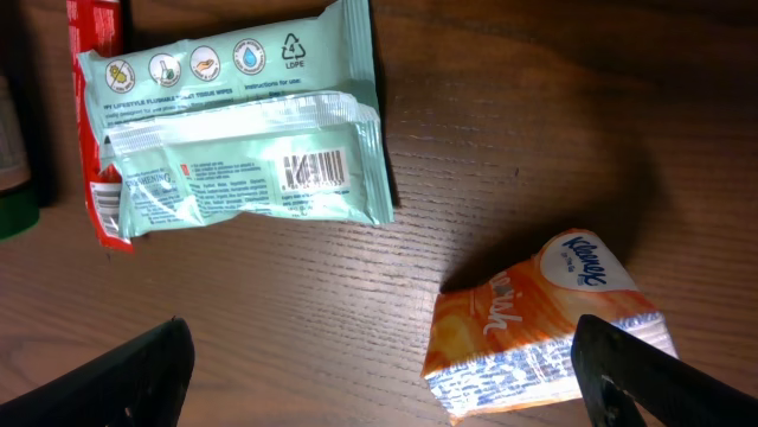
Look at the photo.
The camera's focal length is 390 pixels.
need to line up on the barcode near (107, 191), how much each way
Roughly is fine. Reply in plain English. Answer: 5 in to the left and 0 in up, roughly.
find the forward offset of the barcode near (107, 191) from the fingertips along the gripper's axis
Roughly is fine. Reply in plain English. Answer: 4 in from the fingertips.
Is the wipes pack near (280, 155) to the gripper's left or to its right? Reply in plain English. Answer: Going by the photo, left.
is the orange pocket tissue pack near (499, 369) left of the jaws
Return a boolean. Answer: false
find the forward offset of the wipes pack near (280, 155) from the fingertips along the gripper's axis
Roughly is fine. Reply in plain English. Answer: About 3 in.
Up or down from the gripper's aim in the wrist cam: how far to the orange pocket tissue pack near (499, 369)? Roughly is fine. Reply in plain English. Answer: Nudge it 1 in down.
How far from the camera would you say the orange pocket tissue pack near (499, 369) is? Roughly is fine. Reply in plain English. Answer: Roughly 5 in from the viewpoint.
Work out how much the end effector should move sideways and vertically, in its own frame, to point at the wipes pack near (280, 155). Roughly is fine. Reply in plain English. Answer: The sideways and vertical offset from the gripper's axis to the wipes pack near (280, 155) is 2 in to the left and 1 in up.
